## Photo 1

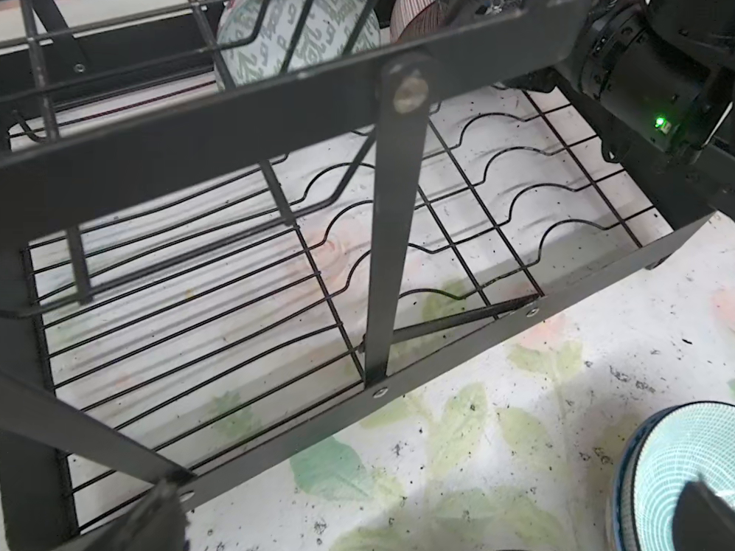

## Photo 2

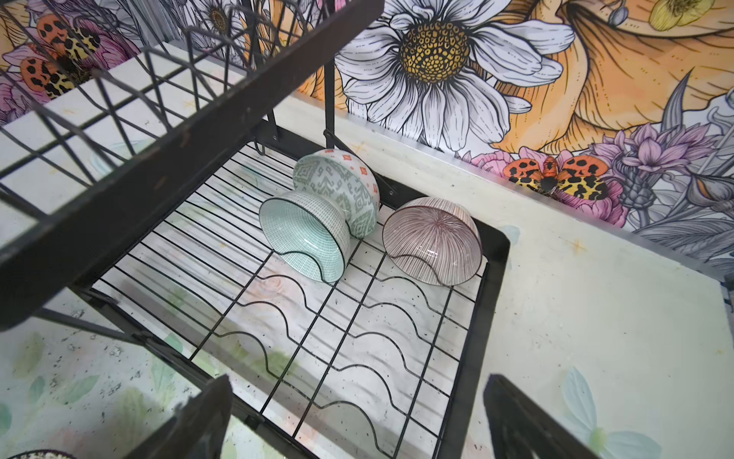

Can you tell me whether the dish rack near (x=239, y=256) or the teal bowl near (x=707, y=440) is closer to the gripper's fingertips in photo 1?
the teal bowl
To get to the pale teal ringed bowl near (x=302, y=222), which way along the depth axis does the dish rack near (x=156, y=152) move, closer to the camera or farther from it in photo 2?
farther
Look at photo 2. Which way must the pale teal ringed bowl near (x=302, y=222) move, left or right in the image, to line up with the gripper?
right
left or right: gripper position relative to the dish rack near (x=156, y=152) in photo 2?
right
